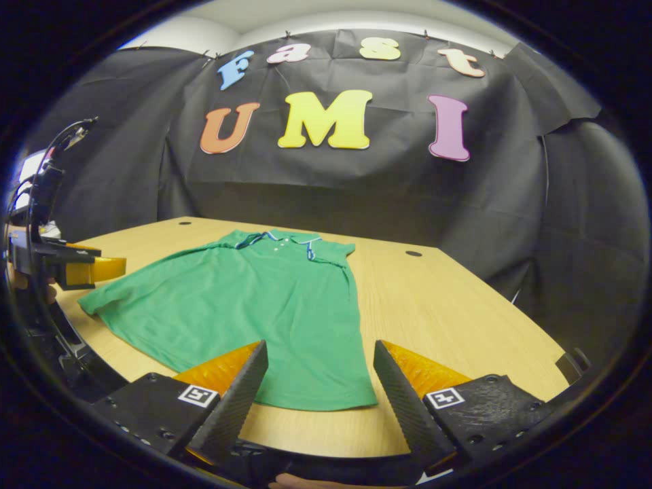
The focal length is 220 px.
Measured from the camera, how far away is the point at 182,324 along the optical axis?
198 mm

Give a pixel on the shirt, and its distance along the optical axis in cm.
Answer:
(242, 312), 24.8 cm

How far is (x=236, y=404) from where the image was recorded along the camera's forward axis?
0.067 metres

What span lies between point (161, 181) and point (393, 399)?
1.239m

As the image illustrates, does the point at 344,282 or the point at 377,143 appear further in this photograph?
the point at 377,143

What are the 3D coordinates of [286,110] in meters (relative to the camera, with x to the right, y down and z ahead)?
(-0.159, -0.621, 0.714)

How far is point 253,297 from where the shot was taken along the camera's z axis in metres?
0.292

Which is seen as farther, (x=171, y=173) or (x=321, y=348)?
(x=171, y=173)

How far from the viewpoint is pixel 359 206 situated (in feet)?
2.415

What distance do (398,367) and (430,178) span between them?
0.711 metres

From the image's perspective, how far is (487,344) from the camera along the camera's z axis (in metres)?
0.197

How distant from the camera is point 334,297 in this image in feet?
1.053

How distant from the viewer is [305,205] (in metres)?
0.771

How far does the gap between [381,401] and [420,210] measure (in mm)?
693

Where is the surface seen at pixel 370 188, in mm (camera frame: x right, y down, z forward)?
(150, -215, 700)

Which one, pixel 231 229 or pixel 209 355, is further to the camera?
pixel 231 229

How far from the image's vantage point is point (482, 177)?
0.595 m

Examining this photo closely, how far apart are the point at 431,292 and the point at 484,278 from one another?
1.596ft
